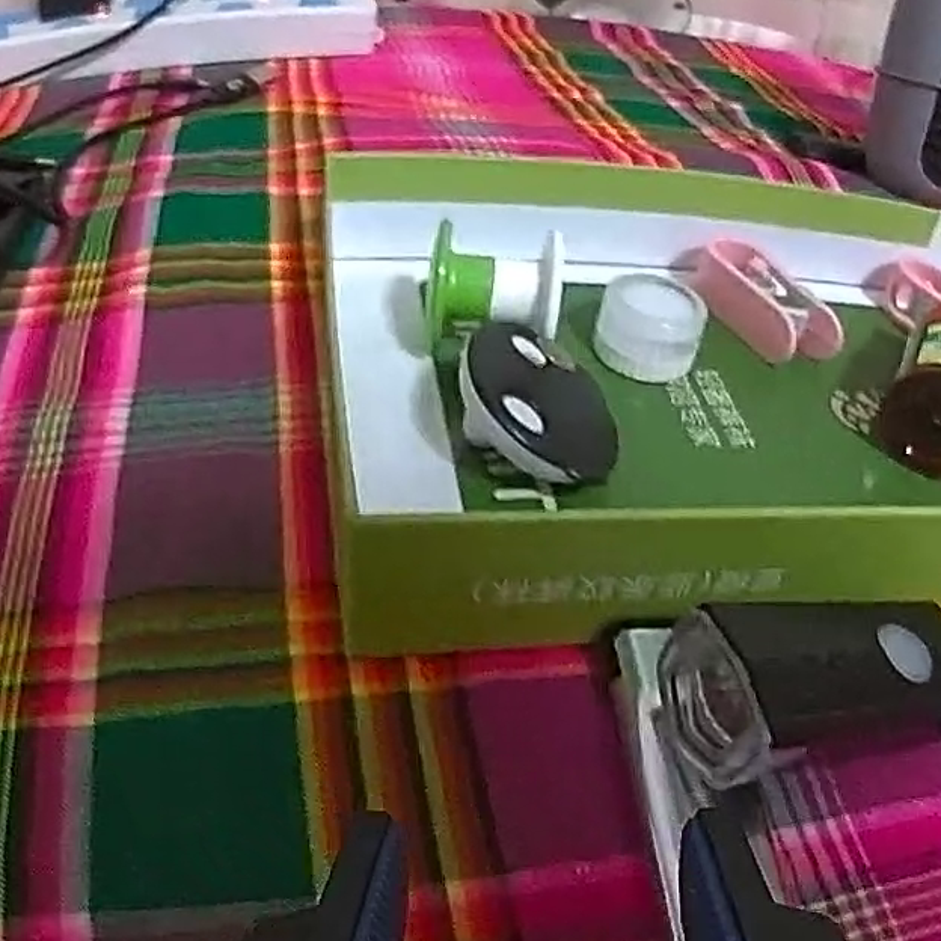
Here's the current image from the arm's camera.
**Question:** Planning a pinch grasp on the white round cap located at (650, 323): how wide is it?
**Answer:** Approximately 2.7 cm.

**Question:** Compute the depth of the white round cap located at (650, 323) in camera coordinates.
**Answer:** Approximately 22.3 cm.

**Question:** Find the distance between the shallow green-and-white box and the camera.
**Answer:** Approximately 21.8 cm.

